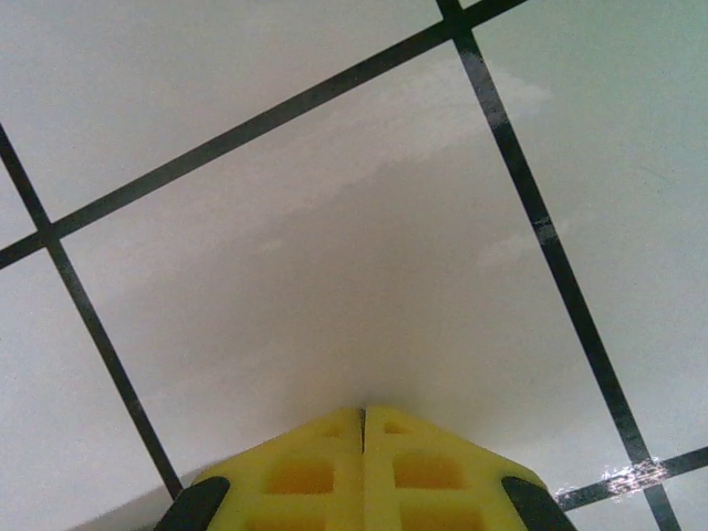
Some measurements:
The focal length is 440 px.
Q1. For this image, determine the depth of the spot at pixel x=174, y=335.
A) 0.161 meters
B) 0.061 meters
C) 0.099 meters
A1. C

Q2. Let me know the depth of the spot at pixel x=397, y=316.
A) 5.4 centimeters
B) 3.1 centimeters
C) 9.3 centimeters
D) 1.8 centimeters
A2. C

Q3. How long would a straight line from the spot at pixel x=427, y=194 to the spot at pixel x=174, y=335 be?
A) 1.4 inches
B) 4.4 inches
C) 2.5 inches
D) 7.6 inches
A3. C

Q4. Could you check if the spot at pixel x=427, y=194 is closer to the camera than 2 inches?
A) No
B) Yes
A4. A

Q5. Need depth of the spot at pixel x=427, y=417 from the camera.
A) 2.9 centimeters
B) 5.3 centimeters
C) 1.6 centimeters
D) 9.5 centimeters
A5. D

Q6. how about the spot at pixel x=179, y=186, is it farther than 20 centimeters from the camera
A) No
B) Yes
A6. A

